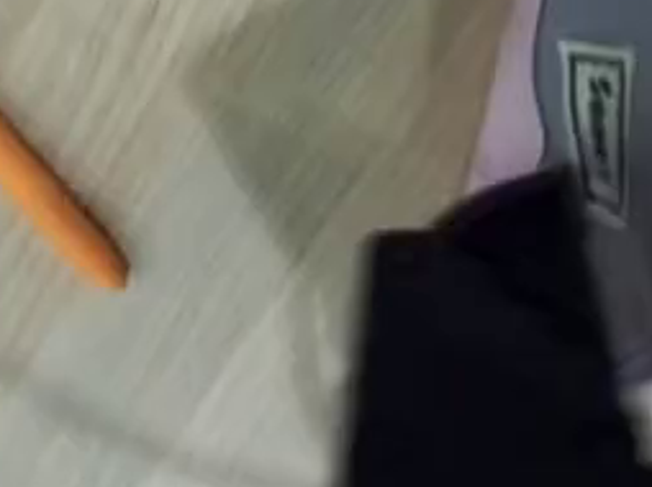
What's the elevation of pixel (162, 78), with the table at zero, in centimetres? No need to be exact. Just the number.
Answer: 0
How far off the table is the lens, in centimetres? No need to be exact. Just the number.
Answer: 25
